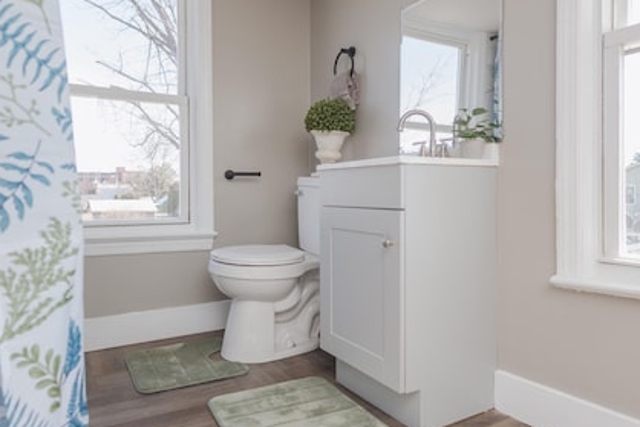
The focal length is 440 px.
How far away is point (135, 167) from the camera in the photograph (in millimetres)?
2413

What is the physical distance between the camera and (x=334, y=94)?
2517mm

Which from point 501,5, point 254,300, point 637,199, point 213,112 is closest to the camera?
point 637,199

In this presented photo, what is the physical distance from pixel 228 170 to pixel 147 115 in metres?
0.53

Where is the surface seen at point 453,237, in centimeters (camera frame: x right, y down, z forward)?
(46, 8, 153)

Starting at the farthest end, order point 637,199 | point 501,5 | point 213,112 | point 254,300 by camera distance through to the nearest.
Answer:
point 213,112, point 254,300, point 501,5, point 637,199

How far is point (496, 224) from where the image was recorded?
5.38 ft

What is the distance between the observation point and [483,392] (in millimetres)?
1603

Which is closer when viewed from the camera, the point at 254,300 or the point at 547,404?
the point at 547,404

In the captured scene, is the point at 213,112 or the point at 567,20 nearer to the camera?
the point at 567,20

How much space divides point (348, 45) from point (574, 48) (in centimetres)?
134

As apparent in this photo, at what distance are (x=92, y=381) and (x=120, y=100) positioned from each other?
1.42 meters

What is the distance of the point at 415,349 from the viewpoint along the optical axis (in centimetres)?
145

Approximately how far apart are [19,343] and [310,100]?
8.26 ft

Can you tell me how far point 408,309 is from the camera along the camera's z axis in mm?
1438

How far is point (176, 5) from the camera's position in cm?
253

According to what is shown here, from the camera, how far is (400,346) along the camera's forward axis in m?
1.44

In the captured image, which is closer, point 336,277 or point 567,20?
point 567,20

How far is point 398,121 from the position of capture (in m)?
2.09

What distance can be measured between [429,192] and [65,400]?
1.19m

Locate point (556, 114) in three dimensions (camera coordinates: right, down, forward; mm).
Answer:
(763, -321, 1427)

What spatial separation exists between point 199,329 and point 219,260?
695 mm

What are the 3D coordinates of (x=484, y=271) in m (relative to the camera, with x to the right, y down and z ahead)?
(0.60, 0.21, 1.61)
